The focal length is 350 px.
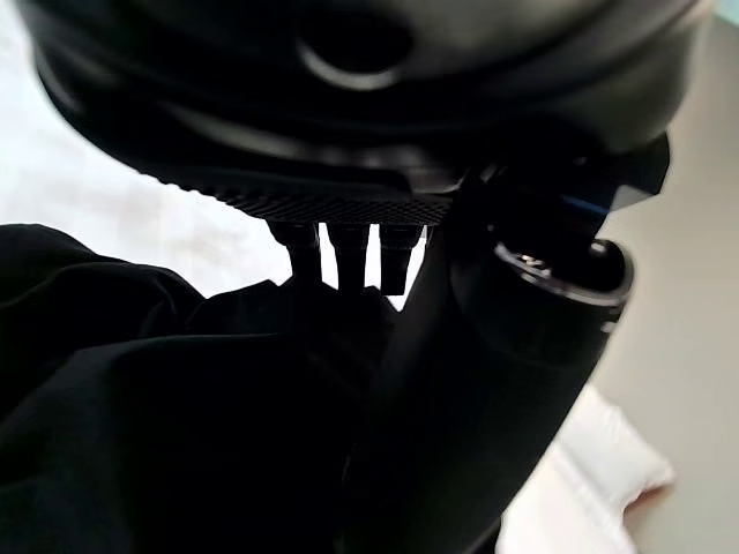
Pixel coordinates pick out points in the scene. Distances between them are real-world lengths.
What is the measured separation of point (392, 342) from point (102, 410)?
3.28 inches

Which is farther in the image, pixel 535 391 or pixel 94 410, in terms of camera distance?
pixel 94 410

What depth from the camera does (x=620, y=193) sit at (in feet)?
0.200

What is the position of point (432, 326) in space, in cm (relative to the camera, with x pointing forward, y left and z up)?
(6.9, -0.9, -0.7)

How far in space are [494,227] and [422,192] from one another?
1.8 centimetres

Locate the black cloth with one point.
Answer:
(151, 404)

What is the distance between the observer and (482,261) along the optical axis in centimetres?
6.1

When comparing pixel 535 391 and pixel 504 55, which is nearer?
pixel 504 55

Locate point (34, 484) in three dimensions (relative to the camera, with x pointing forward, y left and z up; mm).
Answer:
(82, 83, -46)

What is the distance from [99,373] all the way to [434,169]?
114mm

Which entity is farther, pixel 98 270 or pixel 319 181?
pixel 98 270

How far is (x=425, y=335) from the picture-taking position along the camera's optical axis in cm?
7.0

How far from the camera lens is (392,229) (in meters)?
0.122

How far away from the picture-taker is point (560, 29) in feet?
0.134

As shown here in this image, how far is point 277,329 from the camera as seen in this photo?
0.441 feet

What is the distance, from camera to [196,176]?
69 mm

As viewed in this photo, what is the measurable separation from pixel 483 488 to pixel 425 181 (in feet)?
0.214

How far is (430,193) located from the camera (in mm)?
72
